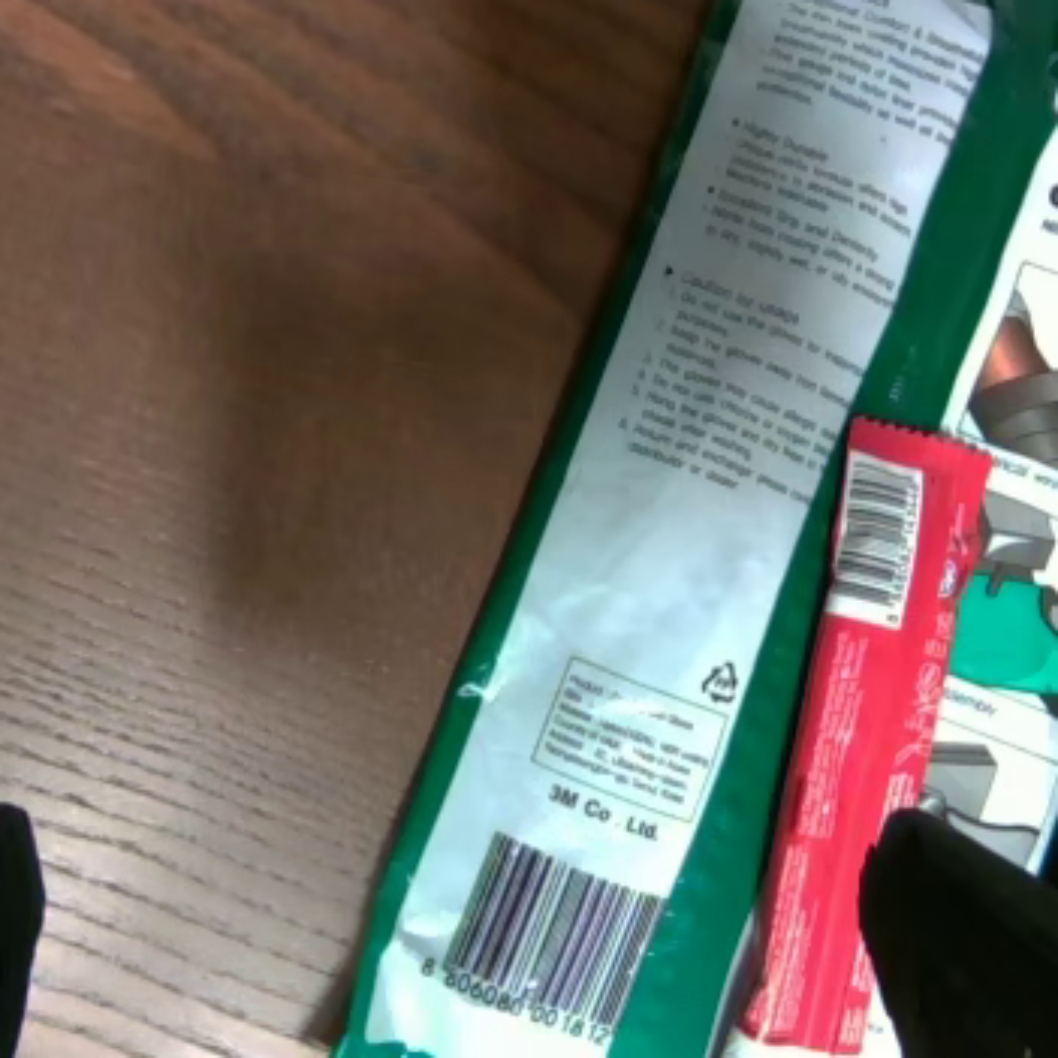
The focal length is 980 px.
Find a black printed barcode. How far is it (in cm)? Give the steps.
Position in the image: (553, 932)
Endpoints: (470, 901), (637, 970)
Size in pixels = sqrt((637 - 470)^2 + (970 - 901)^2) = 181 px
Actual size ≈ 3.5 cm
Distance from the camera = focal length * actual size / size in pixels = 980 * 3.5 / 181 = 19.0 cm
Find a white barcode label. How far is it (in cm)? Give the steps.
Position in the image: (881, 483)
Endpoints: (865, 618), (886, 463)
Size in pixels = sqrt((886 - 865)^2 + (618 - 463)^2) = 156 px
Actual size ≈ 3.1 cm
Distance from the camera = focal length * actual size / size in pixels = 980 * 3.1 / 156 = 19.5 cm
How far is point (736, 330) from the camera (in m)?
0.194
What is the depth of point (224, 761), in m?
0.195
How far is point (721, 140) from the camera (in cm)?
19.6
